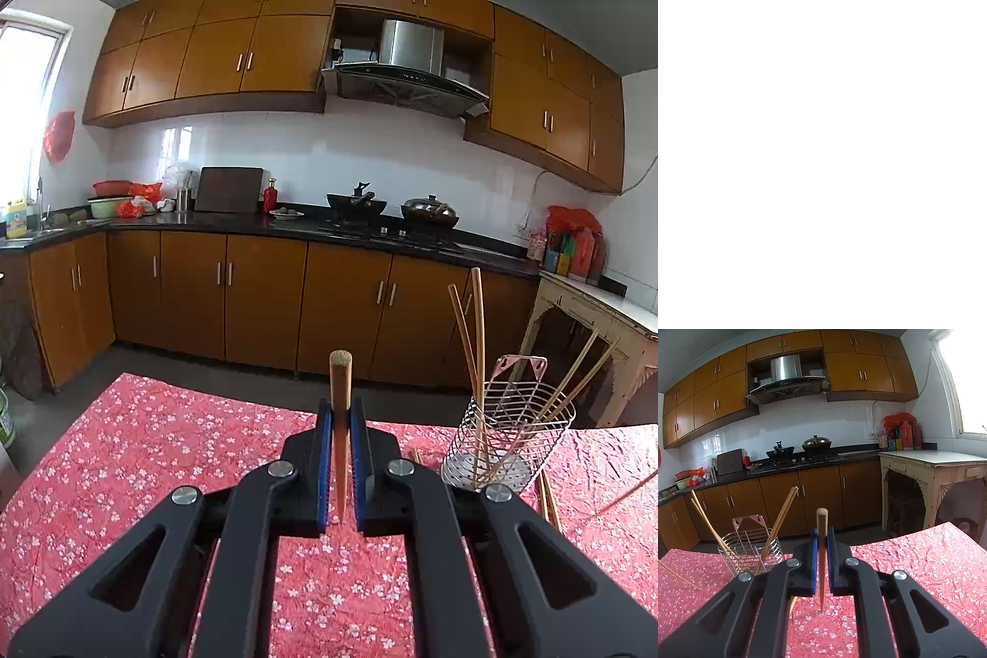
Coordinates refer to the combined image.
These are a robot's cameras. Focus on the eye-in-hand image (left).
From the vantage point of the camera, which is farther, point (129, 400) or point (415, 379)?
point (415, 379)

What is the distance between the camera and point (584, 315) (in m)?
0.92

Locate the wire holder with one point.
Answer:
[510,436]

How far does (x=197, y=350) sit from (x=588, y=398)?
205.1cm

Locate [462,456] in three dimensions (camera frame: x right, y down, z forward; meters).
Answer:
(0.180, 0.172, 0.370)

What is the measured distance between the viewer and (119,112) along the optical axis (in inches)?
48.75

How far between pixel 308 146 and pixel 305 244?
2.616ft

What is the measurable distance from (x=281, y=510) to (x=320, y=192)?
6.245 ft

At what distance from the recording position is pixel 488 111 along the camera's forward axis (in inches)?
47.06

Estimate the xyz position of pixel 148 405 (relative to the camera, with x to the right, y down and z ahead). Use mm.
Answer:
(-261, 110, 387)

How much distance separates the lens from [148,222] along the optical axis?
1.37 m

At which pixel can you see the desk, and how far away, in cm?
(140,456), 30.7 cm

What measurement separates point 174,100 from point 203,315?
1256 millimetres

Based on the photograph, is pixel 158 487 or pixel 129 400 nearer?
pixel 158 487

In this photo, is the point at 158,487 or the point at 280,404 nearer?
the point at 158,487

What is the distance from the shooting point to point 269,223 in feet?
4.83

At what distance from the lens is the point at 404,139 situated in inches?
63.12

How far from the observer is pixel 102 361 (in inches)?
55.36

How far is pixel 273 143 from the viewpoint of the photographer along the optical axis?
1.66 m
